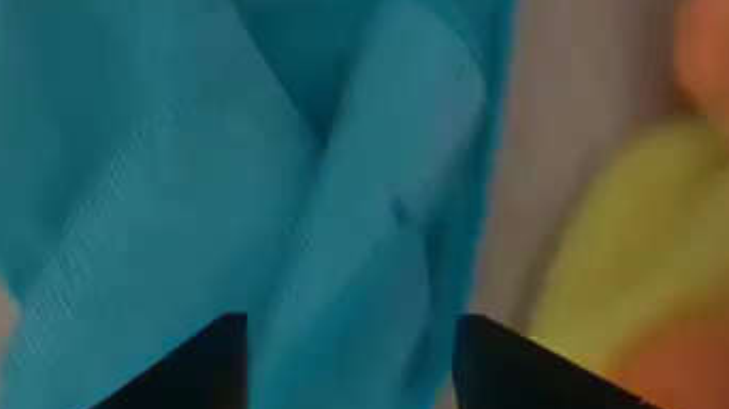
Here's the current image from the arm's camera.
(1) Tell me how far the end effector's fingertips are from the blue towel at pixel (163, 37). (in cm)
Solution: 9.7 cm
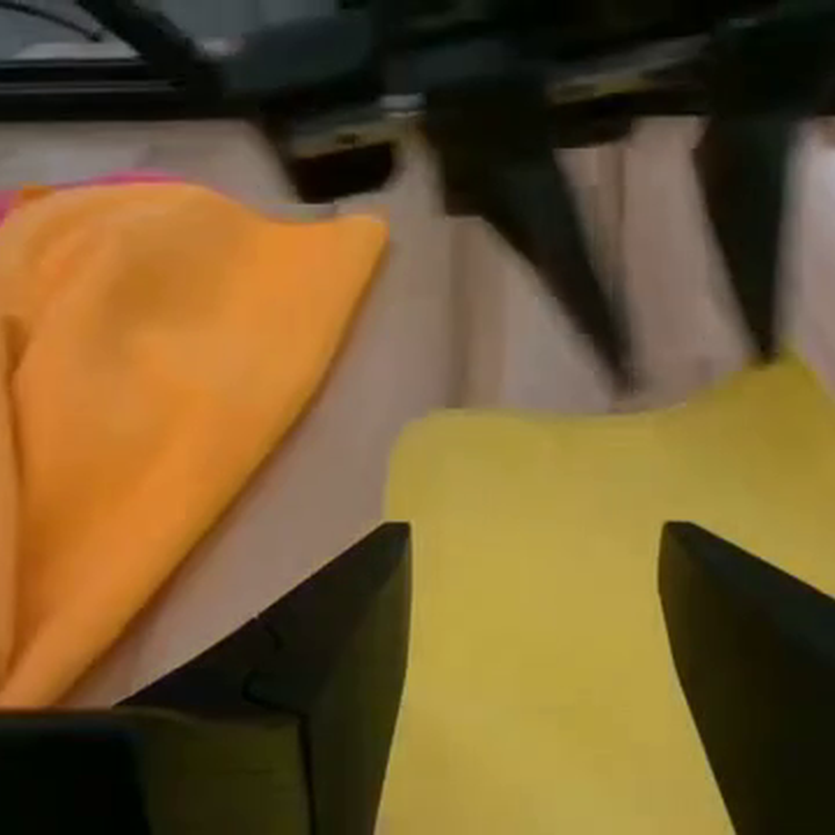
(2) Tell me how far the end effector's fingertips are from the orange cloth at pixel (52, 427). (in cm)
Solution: 19.1 cm
